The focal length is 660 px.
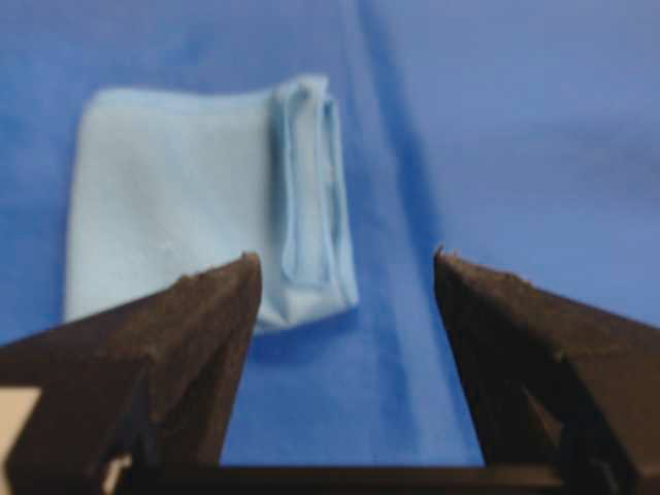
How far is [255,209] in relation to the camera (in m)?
0.33

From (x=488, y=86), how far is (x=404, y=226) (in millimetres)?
106

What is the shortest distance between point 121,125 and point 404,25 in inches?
7.26

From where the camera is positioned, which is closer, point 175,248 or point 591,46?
point 175,248

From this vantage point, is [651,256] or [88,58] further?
[88,58]

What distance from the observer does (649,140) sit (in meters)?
0.37

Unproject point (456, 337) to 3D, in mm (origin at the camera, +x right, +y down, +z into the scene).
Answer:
(29, 20, 140)

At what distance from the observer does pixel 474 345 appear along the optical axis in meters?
0.13

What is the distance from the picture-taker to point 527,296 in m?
0.11

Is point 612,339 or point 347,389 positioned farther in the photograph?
point 347,389

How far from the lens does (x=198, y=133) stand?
358mm

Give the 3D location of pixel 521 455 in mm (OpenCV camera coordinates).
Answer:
(35, 36, 112)

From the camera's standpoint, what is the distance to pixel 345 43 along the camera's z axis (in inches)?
15.99

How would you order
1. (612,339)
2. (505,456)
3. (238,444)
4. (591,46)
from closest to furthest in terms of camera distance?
(612,339) → (505,456) → (238,444) → (591,46)

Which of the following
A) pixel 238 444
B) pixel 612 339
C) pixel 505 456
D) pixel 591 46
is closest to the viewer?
pixel 612 339

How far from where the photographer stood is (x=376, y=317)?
0.33m

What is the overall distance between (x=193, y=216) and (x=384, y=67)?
0.15 meters

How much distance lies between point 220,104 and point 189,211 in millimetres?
76

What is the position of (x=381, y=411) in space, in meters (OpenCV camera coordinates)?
(0.030, 0.079, 0.309)

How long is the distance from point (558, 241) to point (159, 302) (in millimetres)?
282

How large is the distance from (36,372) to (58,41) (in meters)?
0.39

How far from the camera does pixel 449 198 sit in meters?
0.36

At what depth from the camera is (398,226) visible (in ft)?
1.15
